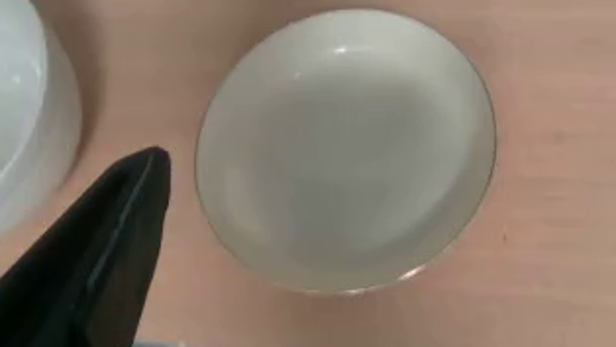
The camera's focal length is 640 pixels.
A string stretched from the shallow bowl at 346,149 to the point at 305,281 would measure 2.9 inches.
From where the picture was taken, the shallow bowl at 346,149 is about 12.9 inches away.
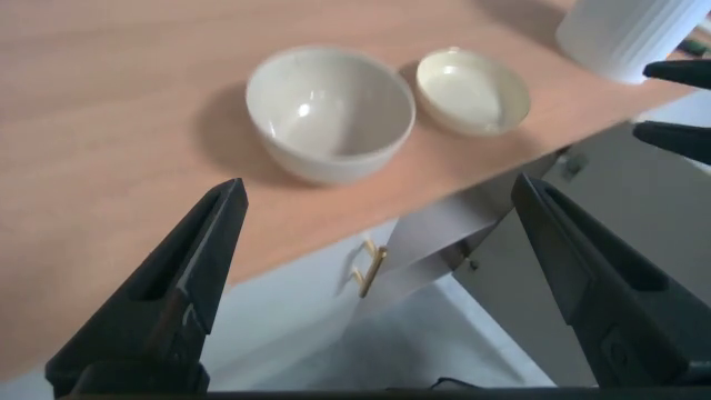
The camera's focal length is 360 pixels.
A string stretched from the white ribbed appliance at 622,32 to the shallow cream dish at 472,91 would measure 9.4 inches.
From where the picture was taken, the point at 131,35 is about 15.9 inches away.
